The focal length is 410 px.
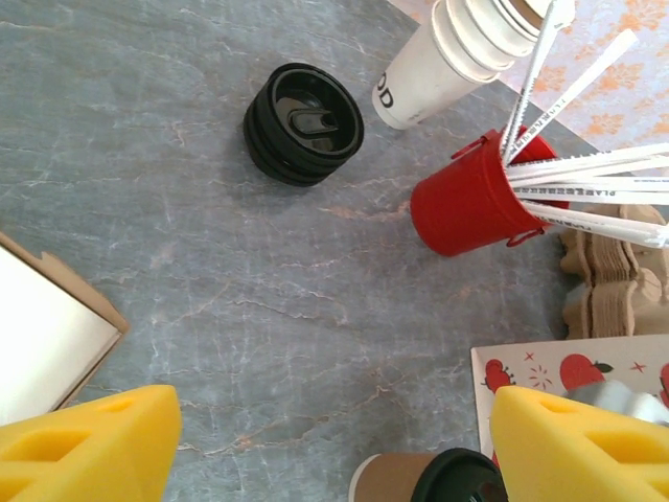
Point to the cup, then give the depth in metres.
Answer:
(429,481), 0.247 metres

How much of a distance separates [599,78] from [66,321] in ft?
2.283

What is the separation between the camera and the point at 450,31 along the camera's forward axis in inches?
13.44

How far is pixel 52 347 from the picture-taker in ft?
0.775

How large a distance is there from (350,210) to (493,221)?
0.425 ft

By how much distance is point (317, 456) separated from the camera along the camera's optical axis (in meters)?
0.313

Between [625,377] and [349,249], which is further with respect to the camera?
[349,249]

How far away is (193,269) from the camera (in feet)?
1.000

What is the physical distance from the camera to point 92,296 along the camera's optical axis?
25.2 cm

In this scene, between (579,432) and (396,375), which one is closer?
(579,432)

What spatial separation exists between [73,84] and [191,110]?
0.084m

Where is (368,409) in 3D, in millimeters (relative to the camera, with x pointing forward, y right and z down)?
(346, 33, 133)

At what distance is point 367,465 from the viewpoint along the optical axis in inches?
12.76

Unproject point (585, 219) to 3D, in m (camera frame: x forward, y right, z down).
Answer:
(0.310, 0.195, -0.025)

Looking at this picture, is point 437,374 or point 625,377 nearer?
point 625,377

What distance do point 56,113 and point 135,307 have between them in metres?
0.148

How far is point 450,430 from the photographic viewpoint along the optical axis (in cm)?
38.3

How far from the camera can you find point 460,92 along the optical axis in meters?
0.387
